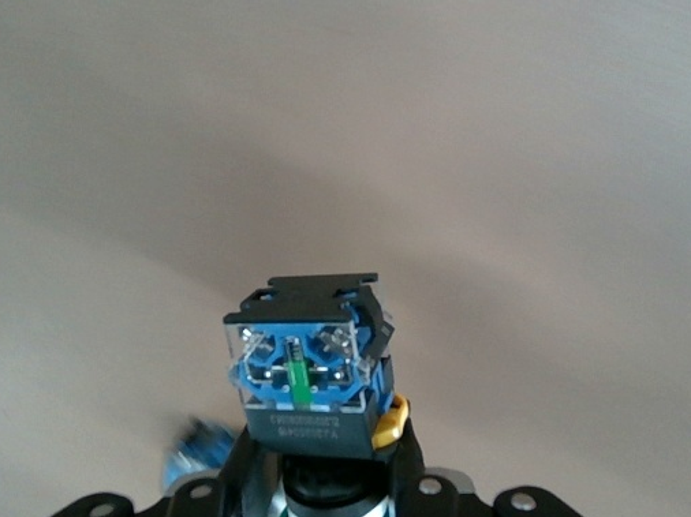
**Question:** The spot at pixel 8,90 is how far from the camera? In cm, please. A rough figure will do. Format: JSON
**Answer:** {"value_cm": 21}

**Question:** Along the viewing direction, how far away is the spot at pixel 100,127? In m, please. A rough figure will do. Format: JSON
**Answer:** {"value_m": 0.21}

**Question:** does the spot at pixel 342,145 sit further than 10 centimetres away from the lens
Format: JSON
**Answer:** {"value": true}

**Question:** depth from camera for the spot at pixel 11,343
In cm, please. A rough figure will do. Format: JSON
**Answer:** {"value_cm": 28}

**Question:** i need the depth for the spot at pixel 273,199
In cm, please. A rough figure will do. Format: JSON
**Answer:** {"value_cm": 22}

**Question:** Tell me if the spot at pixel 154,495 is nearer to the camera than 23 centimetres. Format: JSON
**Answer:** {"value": false}

